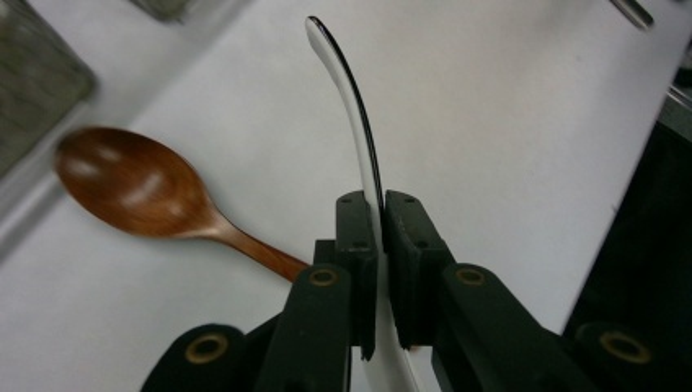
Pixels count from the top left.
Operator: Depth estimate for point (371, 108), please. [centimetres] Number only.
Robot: 19.5
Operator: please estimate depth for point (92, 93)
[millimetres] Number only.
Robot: 169
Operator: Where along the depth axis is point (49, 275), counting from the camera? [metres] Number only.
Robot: 0.153
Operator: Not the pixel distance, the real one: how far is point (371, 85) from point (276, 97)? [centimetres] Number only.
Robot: 5.3
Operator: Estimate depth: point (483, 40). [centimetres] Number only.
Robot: 21.7
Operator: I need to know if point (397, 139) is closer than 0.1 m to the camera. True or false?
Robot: false
